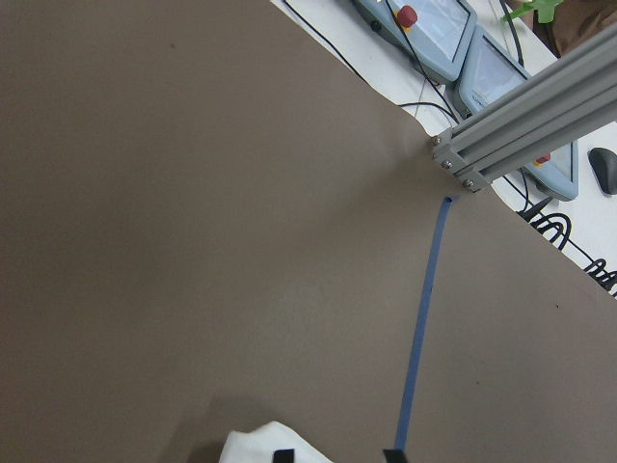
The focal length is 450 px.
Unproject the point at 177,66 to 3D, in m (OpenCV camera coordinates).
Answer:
(-0.096, -0.123, 0.328)

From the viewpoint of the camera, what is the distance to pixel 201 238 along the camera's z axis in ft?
0.959

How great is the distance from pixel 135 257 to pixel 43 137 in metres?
0.087

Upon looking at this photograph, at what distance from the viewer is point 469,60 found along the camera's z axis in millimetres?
735

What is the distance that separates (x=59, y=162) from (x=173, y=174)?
66 mm

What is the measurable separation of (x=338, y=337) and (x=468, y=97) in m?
0.522

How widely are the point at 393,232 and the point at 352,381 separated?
5.40 inches

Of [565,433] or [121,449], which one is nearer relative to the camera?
[121,449]

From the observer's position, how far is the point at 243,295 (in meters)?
0.294

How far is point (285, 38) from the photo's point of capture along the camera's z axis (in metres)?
0.403

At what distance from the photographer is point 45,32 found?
0.923 ft

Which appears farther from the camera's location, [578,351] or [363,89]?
[578,351]

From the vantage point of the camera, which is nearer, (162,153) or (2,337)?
(2,337)

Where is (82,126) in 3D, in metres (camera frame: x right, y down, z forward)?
(-0.139, -0.066, 0.274)

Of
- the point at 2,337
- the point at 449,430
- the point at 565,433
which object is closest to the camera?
the point at 2,337

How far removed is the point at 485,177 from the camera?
451 mm

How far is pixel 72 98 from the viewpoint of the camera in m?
0.277

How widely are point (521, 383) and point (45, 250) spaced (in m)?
0.406

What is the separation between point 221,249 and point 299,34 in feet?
0.764

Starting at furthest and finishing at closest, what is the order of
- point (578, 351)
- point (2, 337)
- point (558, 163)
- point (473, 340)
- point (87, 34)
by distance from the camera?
1. point (558, 163)
2. point (578, 351)
3. point (473, 340)
4. point (87, 34)
5. point (2, 337)

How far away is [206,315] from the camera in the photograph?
27.7 cm

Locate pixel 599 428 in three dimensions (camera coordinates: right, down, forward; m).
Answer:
(0.302, 0.203, 0.464)

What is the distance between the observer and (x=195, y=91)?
32.9cm
